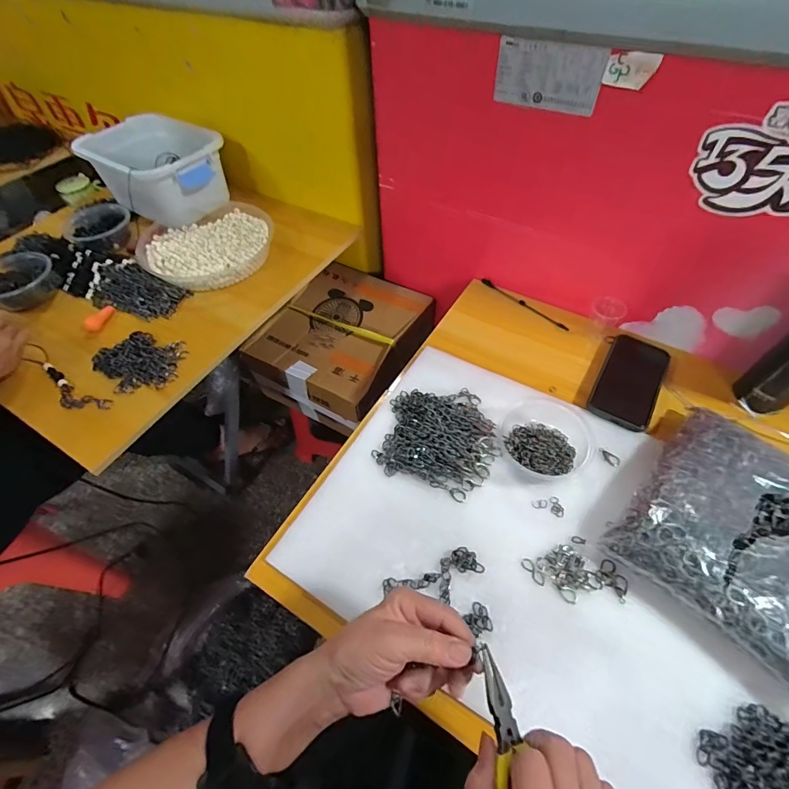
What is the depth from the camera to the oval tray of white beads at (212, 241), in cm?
76.7
